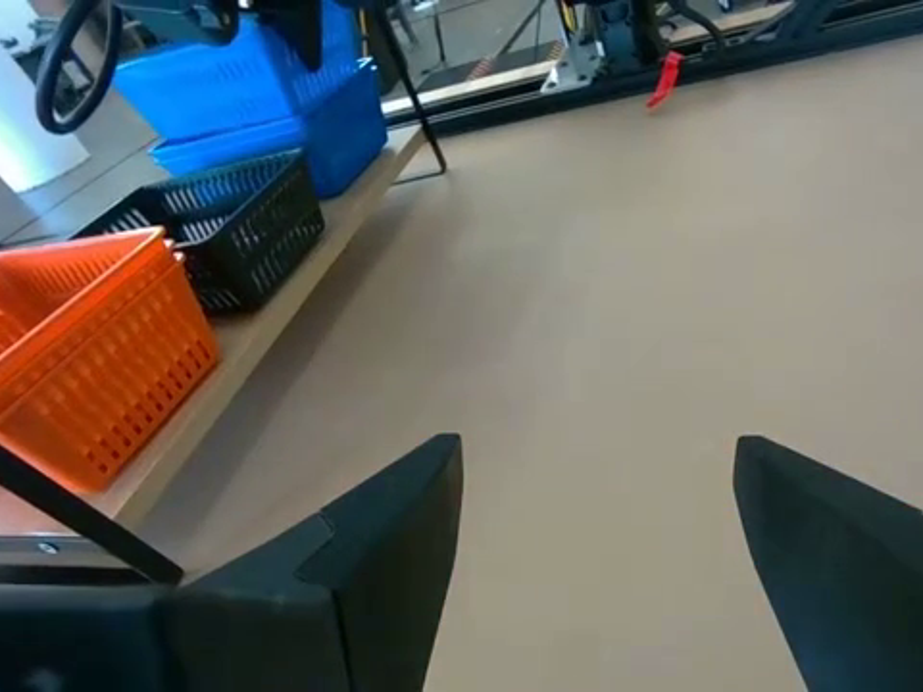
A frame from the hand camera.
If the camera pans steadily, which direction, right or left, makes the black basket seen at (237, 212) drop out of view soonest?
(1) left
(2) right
2
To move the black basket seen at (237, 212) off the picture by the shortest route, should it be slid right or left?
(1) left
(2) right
1
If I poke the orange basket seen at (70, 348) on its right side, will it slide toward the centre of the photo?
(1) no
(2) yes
1
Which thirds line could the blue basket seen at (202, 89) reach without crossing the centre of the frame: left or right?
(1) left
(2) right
1
